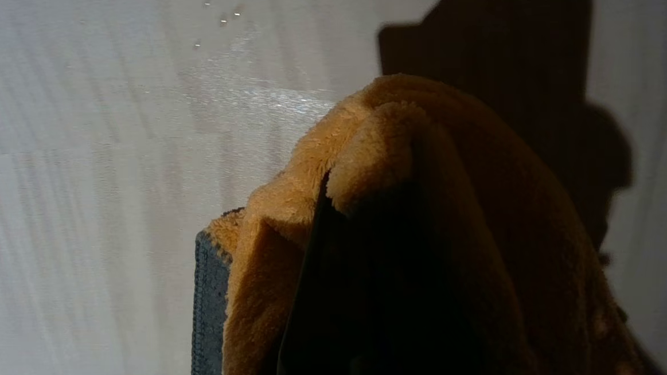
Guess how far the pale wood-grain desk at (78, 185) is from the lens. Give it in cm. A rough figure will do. 15 cm
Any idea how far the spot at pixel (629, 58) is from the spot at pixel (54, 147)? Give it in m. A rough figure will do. 0.21 m
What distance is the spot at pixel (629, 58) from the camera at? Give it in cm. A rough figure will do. 12 cm
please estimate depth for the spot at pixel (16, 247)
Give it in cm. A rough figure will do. 16 cm
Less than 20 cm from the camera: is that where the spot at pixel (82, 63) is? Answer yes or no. yes
